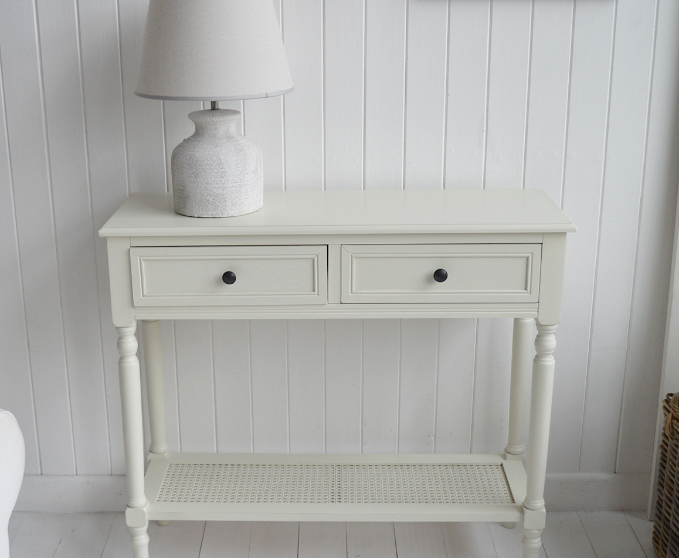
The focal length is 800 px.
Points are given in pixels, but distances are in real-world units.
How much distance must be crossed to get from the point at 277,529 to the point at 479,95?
1.23 meters

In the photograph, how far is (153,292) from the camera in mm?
1673

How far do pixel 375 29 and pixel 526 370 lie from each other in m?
0.91

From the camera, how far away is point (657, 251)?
202 cm

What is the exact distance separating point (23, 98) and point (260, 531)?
4.08ft

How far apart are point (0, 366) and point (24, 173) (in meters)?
0.52

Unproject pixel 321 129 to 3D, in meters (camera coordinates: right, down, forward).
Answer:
(-0.04, -0.36, 1.94)

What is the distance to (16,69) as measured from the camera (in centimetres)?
190

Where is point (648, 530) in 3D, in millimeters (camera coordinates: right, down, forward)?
(822, 671, 2109)

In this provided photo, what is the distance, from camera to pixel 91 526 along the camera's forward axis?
2.14m

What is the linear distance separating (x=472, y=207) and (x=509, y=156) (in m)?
0.26

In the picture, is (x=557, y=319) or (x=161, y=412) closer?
(x=557, y=319)

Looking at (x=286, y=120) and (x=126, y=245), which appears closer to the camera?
(x=126, y=245)

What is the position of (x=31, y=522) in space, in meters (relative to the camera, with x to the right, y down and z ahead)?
(-0.83, 0.66, 2.15)

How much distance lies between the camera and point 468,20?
1873 mm

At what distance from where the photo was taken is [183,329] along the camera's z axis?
2.07m

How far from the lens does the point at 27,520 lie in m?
2.16

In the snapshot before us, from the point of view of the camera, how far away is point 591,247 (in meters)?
2.02

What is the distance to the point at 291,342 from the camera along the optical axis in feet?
6.82

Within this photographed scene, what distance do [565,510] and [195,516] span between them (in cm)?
103

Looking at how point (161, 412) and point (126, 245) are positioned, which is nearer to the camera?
point (126, 245)
